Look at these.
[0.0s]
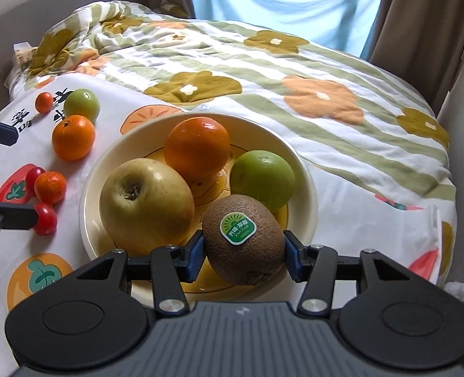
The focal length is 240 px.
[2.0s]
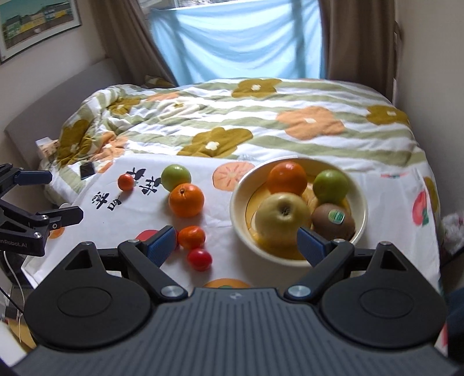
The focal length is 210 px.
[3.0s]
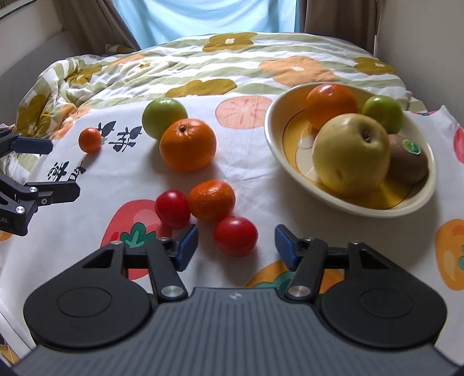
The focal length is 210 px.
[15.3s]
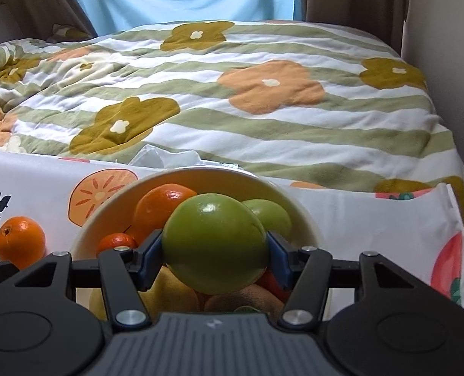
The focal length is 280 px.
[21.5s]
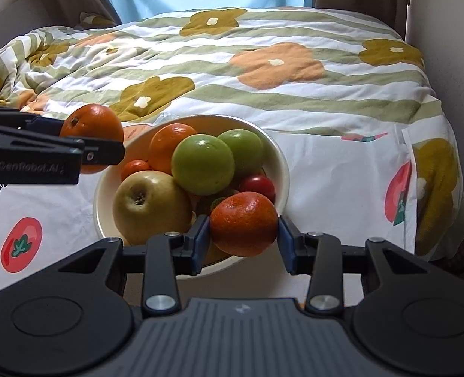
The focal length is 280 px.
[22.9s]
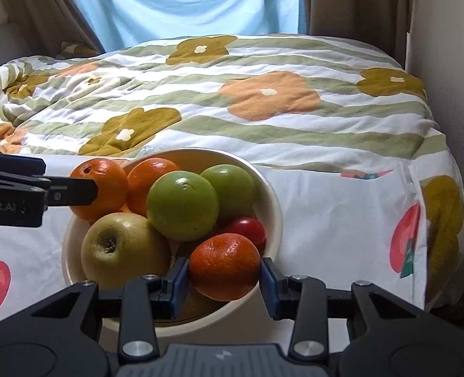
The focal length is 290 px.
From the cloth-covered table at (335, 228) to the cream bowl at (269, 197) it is 73 millimeters.
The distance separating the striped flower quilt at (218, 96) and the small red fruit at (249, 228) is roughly 652 millimeters.
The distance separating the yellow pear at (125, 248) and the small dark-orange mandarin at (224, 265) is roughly 101 millimeters.
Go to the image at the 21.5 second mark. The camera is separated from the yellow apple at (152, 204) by 223 millimeters.
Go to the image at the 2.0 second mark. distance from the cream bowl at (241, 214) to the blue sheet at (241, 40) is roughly 1499 millimeters
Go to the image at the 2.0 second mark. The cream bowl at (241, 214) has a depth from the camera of 317 millimeters.
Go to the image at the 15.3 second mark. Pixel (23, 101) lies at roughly 860 millimeters from the camera.
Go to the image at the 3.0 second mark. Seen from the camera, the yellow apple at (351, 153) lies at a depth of 144 millimeters.
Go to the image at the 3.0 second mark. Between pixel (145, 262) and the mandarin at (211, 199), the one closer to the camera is pixel (145, 262).
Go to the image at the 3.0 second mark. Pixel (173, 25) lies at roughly 1237 millimeters from the camera.
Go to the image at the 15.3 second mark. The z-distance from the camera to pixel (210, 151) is 574 millimeters.
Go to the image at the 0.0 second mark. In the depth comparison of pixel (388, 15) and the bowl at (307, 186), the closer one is the bowl at (307, 186).
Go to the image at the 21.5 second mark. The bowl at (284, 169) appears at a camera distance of 262 millimeters.
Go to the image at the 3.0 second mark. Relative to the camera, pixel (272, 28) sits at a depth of 1246 millimeters.
